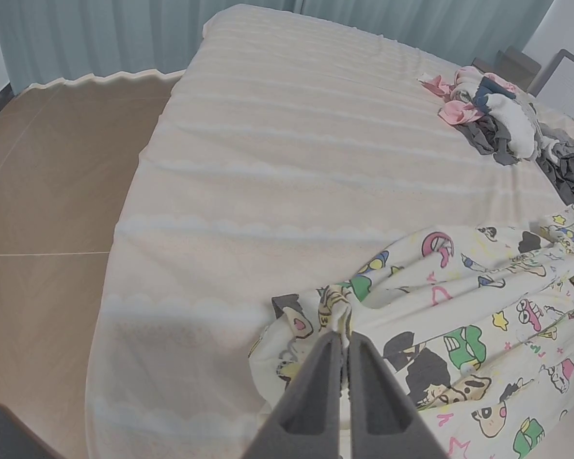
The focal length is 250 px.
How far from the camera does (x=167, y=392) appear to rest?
151 millimetres

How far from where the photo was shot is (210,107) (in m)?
0.340

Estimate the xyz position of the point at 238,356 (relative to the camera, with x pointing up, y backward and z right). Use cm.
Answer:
(-8.9, -17.0, -3.6)

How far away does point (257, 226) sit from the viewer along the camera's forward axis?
23.7 cm

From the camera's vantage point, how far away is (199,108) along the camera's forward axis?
337mm

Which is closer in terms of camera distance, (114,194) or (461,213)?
(461,213)

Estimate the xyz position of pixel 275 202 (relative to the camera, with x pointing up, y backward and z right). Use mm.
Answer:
(27, -255, -12)

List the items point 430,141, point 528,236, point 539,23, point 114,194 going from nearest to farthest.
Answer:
1. point 528,236
2. point 430,141
3. point 114,194
4. point 539,23

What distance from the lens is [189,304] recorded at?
0.189 meters

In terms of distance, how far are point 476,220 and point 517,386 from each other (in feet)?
0.720

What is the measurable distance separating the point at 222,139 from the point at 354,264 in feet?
0.705

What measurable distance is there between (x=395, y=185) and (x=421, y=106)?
0.316 metres

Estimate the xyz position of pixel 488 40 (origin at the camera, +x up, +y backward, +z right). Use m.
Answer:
(1.300, -1.070, 1.321)

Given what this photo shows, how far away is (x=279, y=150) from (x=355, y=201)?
0.368 ft

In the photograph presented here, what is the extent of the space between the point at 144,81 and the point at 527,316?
5.466 ft

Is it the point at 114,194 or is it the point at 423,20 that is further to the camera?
the point at 423,20

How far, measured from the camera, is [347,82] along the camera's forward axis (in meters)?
0.461

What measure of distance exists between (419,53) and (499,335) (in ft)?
3.756

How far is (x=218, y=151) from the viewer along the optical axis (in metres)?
0.288

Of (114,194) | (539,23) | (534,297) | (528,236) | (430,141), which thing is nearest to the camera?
(534,297)

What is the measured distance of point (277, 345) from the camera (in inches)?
6.00

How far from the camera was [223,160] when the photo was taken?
281 mm

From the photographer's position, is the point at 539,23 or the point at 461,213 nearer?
the point at 461,213
